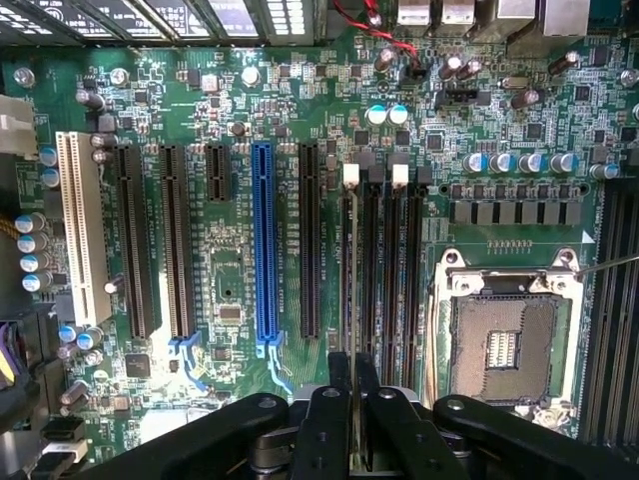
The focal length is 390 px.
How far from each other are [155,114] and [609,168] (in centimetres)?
20.7

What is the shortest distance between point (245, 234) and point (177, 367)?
3.00 inches

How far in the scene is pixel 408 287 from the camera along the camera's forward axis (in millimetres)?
189

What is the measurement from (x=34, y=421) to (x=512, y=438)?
19.9 centimetres

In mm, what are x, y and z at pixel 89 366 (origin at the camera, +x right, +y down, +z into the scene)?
(-116, 62, 197)

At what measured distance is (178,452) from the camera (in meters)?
0.078

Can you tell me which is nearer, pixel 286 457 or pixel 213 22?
pixel 286 457

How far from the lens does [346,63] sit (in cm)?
17.4

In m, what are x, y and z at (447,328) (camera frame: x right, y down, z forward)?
(0.064, 0.041, 0.194)

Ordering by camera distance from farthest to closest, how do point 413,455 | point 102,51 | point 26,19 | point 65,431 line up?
point 65,431 > point 102,51 > point 26,19 > point 413,455

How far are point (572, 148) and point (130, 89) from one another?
0.671 ft

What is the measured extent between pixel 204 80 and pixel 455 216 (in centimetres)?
12.8

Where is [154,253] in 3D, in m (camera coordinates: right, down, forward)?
(-0.079, 0.004, 0.187)

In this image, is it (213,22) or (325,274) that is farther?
(325,274)

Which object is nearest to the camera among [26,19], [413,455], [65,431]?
[413,455]

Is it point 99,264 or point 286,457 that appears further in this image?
point 99,264

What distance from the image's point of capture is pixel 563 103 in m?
0.178

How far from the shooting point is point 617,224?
0.606 feet

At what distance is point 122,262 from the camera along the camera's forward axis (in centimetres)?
17.8

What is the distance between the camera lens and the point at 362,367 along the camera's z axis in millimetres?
137

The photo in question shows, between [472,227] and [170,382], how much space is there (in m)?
0.168

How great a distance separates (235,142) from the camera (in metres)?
0.180

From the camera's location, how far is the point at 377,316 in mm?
192
